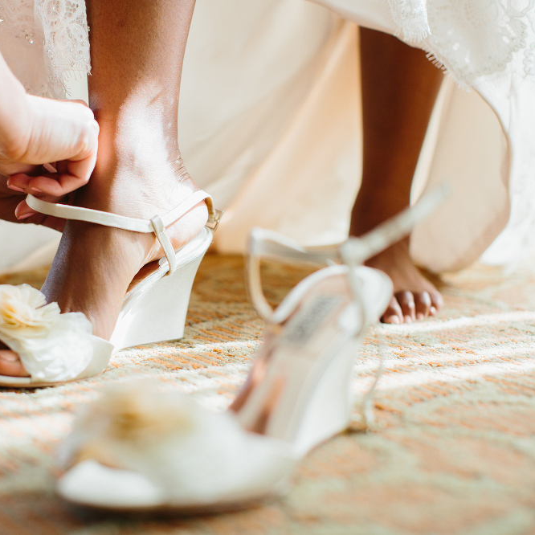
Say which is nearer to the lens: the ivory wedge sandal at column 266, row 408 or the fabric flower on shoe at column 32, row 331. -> The ivory wedge sandal
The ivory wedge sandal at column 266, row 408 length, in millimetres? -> 289mm
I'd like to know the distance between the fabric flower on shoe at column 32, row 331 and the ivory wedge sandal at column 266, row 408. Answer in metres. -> 0.212m
